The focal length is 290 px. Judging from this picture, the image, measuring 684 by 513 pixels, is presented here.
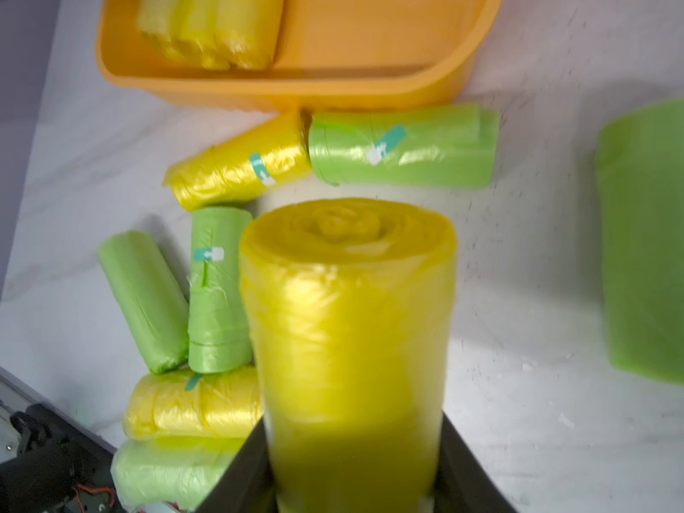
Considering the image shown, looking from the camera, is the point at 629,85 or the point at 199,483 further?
the point at 199,483

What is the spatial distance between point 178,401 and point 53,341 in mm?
287

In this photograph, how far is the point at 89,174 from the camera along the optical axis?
0.387 metres

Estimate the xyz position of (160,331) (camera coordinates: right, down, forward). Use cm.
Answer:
(-16.1, 6.2, 26.2)

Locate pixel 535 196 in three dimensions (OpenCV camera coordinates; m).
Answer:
(0.137, -0.040, 0.199)

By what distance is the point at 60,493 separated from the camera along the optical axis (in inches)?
13.08

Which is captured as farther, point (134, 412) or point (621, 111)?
point (134, 412)

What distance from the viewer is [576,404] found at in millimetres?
183

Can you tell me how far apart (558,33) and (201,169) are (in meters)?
0.288

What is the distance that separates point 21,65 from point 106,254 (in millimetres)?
426

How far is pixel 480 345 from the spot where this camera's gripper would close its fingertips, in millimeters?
146

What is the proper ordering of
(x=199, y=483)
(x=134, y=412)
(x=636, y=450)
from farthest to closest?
(x=134, y=412) > (x=199, y=483) > (x=636, y=450)

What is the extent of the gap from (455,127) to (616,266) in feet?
0.375

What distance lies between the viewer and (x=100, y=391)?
349 millimetres

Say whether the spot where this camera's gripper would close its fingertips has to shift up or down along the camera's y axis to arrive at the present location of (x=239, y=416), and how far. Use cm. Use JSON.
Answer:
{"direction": "down", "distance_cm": 6.1}

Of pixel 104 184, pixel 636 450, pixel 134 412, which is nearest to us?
pixel 636 450

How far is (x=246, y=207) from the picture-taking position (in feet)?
0.945

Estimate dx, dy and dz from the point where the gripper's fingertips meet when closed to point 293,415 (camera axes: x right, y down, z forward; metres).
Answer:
(-0.015, -0.014, -0.026)

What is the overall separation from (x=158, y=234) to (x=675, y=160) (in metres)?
0.422

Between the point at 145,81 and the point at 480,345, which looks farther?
the point at 145,81

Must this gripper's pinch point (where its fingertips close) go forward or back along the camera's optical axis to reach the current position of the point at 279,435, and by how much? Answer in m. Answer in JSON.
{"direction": "back", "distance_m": 0.022}

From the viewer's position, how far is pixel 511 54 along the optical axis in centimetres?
21.0

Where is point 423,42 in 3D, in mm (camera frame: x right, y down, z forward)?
(67, -165, 233)

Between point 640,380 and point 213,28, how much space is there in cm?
40.0

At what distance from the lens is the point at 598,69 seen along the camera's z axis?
0.190 metres

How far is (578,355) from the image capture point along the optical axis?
7.27 inches

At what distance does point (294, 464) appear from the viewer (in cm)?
7.2
